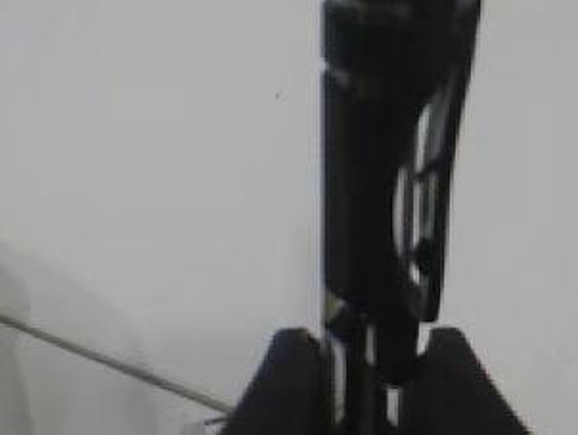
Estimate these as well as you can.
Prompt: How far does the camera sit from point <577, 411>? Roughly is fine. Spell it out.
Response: thirty-three centimetres

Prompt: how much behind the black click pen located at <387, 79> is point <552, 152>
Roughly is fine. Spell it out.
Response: thirty-four centimetres

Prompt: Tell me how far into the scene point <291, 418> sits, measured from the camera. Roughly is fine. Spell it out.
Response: nine centimetres

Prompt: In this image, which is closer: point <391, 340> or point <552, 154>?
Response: point <391, 340>

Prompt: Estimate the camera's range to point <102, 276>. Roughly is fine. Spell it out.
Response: thirty-eight centimetres

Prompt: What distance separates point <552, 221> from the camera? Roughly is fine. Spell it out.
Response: forty centimetres

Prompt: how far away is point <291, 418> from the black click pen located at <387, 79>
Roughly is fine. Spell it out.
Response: three centimetres

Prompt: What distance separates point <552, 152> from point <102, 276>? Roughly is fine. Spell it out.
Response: twenty-one centimetres

